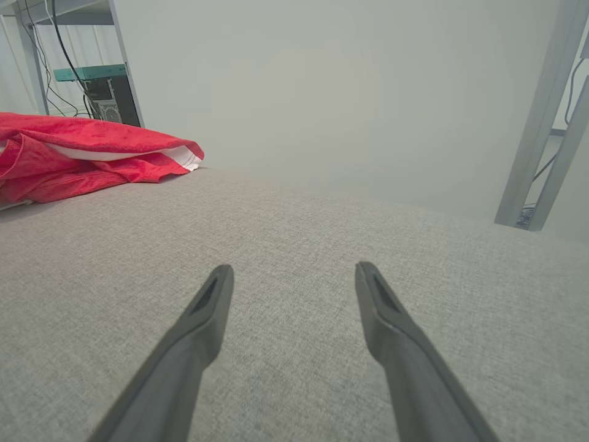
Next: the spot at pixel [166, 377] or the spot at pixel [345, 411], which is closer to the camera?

The spot at pixel [166, 377].

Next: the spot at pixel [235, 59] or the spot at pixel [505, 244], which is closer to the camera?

The spot at pixel [505, 244].

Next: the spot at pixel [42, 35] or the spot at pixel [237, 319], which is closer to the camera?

The spot at pixel [237, 319].

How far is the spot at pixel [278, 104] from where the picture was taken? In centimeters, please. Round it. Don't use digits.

Sixty-five centimetres.

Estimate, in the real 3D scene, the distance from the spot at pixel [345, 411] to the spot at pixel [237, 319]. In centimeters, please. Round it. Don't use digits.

Seven centimetres.

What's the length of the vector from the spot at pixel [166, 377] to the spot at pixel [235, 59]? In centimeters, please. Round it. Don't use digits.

Seventy-two centimetres.

